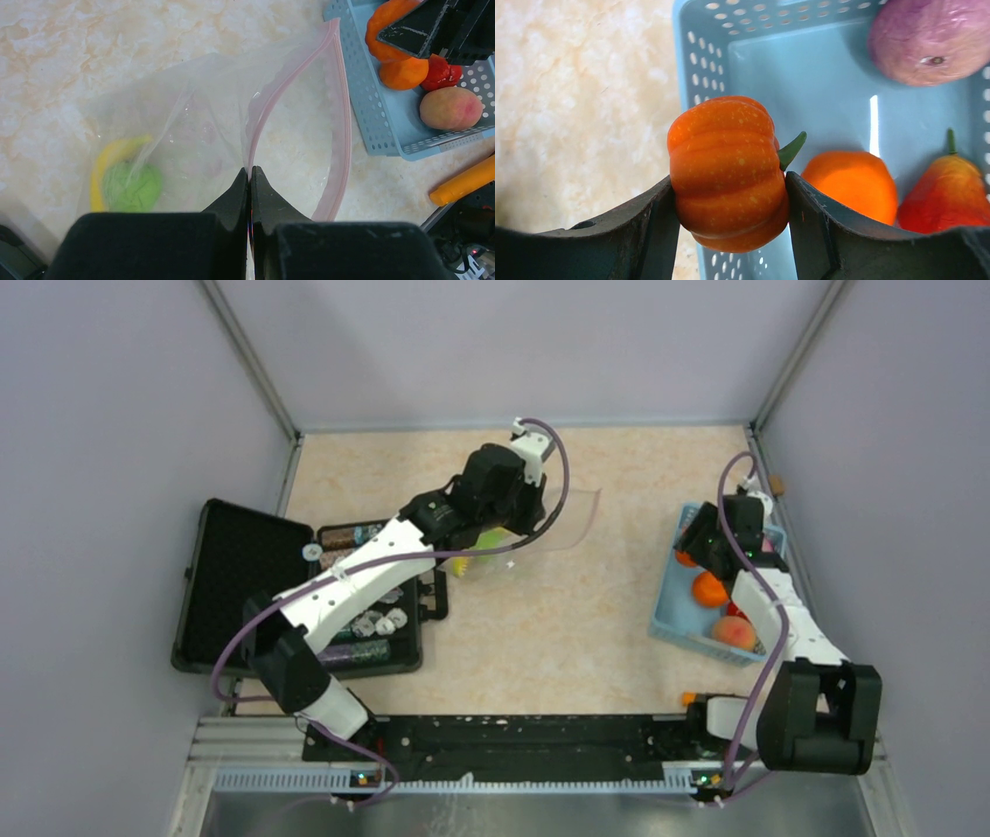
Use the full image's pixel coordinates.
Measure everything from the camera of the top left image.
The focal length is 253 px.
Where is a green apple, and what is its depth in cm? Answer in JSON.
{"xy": [131, 187], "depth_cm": 35.3}
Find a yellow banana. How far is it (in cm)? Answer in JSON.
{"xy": [108, 160], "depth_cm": 35.5}
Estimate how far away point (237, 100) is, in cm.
40.2
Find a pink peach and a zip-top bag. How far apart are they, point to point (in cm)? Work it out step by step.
Pink peach: at (451, 108), depth ≈ 39.1 cm
Zip-top bag: at (192, 128), depth ≈ 38.3 cm
Gap in the image plane ≈ 40.5 cm
Depth gap = 39.1 − 38.3 = 0.8 cm
Straight-line distance = √(gap in the image plane² + depth gap²) = √(40.5² + 0.8²) = 40.5 cm
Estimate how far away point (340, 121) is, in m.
0.427
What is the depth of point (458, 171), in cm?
45.5
